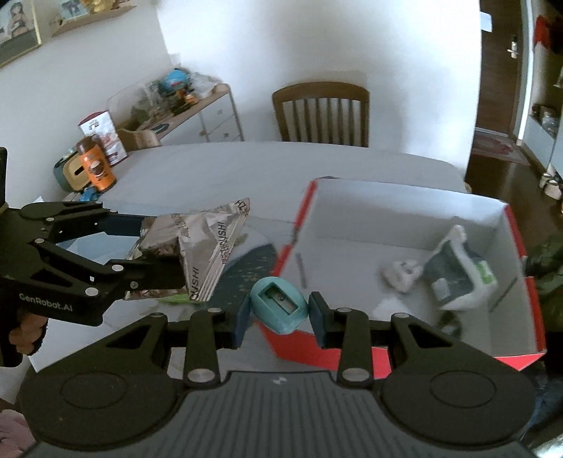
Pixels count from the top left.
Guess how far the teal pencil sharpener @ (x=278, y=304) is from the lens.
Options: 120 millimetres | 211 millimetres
120 millimetres

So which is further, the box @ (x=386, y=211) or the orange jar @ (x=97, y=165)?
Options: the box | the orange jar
the orange jar

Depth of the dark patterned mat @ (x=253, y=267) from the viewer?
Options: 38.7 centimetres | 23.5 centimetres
38.7 centimetres

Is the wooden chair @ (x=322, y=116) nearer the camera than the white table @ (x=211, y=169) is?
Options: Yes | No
No

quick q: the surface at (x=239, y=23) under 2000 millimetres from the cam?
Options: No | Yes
Yes

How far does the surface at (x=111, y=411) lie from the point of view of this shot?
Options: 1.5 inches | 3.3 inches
1.5 inches

